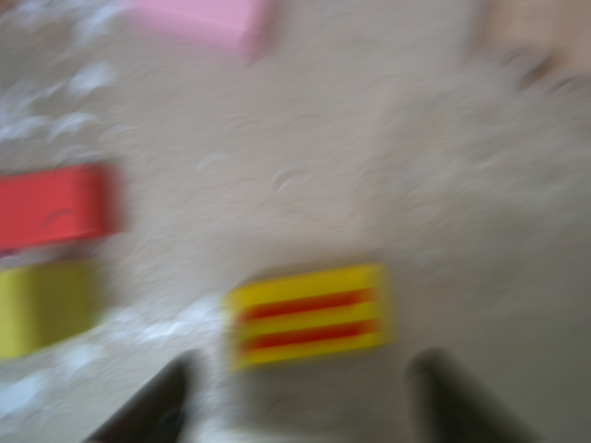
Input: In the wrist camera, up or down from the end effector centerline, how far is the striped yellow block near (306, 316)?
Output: Moving 0.5 inches up aligns it.
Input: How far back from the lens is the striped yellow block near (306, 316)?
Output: Roughly 3.8 inches.
